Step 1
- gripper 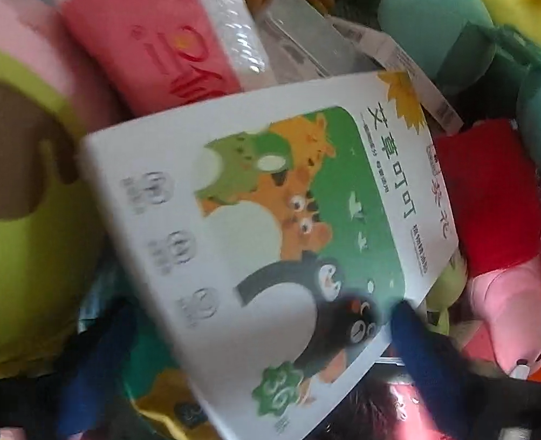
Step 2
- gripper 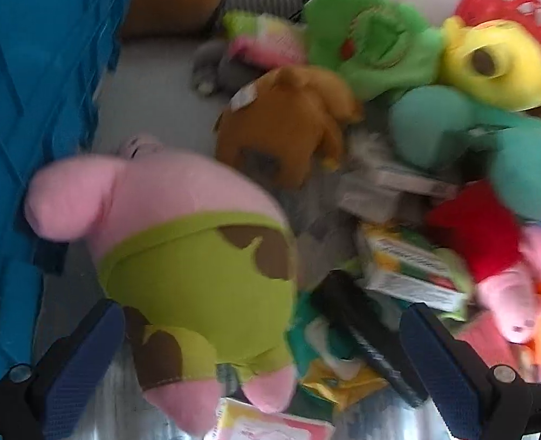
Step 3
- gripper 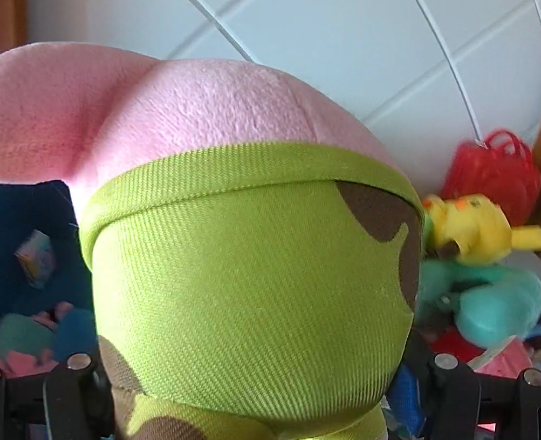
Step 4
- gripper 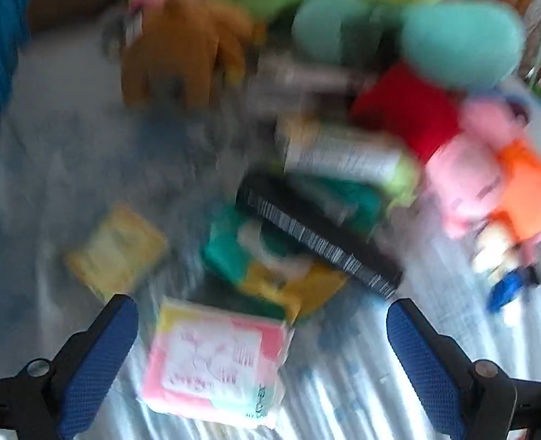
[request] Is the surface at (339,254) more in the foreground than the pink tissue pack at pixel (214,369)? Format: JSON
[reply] {"value": false}
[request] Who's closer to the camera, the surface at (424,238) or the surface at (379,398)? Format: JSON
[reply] {"value": "surface at (379,398)"}
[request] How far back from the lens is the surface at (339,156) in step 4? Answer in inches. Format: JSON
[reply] {"value_in": 9}
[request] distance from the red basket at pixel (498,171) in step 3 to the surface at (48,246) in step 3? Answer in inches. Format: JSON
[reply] {"value_in": 43}
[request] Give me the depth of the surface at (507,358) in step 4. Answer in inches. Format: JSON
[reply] {"value_in": 10}
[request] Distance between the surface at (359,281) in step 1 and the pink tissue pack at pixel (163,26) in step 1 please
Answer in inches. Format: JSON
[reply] {"value_in": 4}
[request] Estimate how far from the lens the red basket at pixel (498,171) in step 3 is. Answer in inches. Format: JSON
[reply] {"value_in": 29}
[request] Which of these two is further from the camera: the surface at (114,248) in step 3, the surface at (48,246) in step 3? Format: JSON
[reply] {"value": "surface at (48,246) in step 3"}
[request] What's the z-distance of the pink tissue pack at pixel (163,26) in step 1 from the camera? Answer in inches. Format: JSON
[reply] {"value_in": 3}
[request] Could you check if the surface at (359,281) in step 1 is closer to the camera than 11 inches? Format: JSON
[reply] {"value": true}
